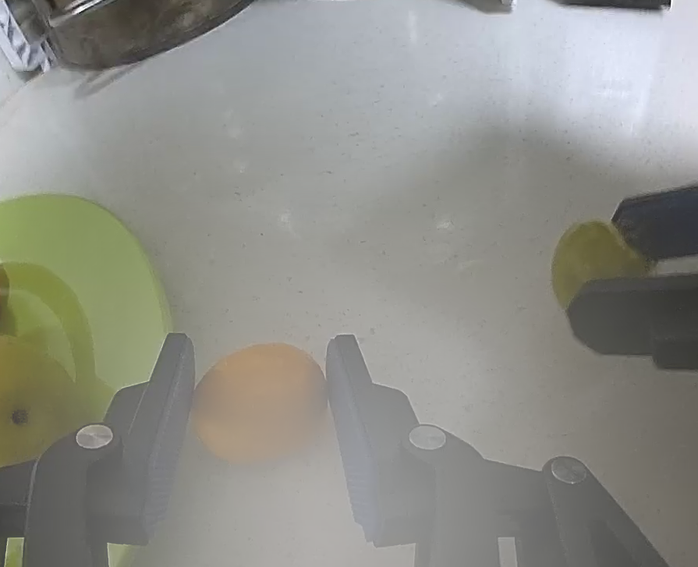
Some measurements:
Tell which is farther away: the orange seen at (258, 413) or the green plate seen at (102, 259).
the green plate
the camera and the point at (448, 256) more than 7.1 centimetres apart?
yes
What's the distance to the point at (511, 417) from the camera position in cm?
12.5 centimetres
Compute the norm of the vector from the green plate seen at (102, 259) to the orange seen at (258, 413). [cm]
9.4 centimetres
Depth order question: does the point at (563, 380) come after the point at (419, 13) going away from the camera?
no
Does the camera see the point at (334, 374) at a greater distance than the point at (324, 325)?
no
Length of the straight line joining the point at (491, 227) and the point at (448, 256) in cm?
2.0 centimetres
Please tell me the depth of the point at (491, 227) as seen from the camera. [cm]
16.3 centimetres
